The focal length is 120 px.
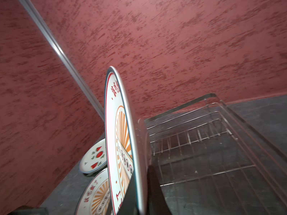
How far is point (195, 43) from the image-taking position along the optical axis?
43.5cm

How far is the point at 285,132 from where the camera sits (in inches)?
12.05

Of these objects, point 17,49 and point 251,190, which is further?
point 17,49

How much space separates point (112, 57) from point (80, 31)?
0.211 m

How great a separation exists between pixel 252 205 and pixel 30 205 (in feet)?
2.782

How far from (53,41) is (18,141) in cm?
55.9

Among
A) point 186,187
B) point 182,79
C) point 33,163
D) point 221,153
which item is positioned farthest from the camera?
point 33,163

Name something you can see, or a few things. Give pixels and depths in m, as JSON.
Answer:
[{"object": "orange sunburst plate", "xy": [120, 139], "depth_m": 0.157}]

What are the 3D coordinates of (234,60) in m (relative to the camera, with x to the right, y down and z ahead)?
(0.313, -0.153, 0.417)

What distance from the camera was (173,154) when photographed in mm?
421

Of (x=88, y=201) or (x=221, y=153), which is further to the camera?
(x=88, y=201)

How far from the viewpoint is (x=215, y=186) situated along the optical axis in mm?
287

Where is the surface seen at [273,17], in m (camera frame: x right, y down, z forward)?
(0.355, -0.231, 0.331)

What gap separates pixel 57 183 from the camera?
2.168 ft

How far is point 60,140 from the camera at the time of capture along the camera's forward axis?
704 millimetres

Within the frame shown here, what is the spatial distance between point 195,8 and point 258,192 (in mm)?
478

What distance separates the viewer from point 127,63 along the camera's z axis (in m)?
0.606

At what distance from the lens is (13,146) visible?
0.554 meters
